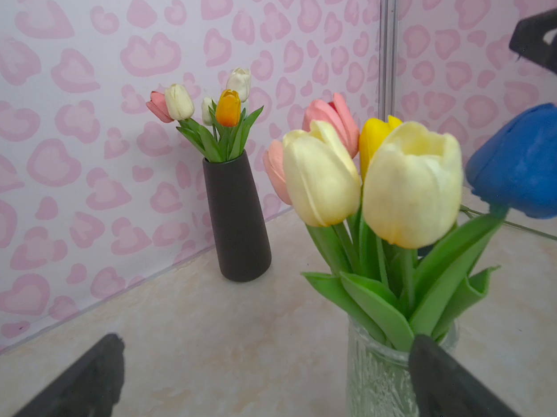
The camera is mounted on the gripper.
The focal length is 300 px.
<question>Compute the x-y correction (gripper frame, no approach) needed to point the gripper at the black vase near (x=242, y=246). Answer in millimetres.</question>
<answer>left: 28 millimetres and down: 228 millimetres</answer>
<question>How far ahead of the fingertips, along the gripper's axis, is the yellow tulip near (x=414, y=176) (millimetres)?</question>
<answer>approx. 24 millimetres</answer>
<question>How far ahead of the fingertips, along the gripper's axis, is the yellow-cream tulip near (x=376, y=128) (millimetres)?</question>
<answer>approx. 108 millimetres</answer>
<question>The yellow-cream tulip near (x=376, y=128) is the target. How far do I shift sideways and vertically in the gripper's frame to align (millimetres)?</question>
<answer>right: 69 millimetres and up: 35 millimetres</answer>
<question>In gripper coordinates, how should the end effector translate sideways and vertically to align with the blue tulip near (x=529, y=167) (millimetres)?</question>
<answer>right: 106 millimetres and up: 40 millimetres</answer>
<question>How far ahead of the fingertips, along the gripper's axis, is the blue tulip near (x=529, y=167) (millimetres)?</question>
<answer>approx. 44 millimetres</answer>
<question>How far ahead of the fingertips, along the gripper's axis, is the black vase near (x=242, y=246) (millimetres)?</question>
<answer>approx. 339 millimetres</answer>
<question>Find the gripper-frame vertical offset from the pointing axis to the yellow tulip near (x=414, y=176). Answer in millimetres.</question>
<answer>up: 46 millimetres</answer>
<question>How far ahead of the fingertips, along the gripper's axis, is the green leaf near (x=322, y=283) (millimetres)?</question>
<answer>approx. 44 millimetres</answer>
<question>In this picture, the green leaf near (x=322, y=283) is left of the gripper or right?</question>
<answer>right</answer>
